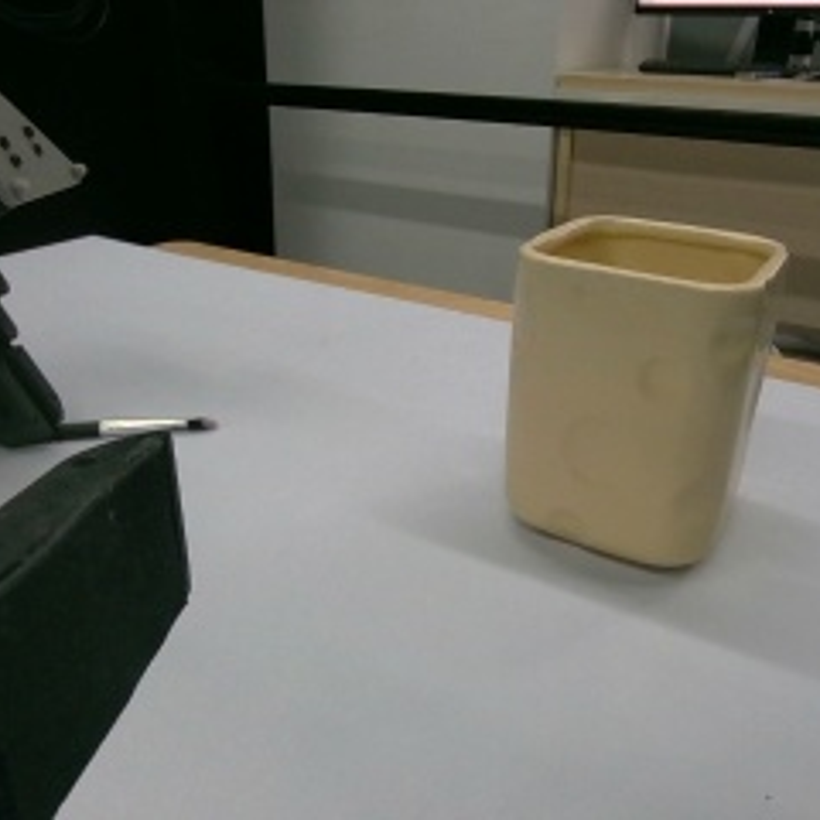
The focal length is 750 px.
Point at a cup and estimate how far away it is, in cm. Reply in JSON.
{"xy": [640, 295], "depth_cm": 22.4}
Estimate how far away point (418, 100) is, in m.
1.28
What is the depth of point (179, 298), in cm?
54.0
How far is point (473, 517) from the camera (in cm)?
29.7
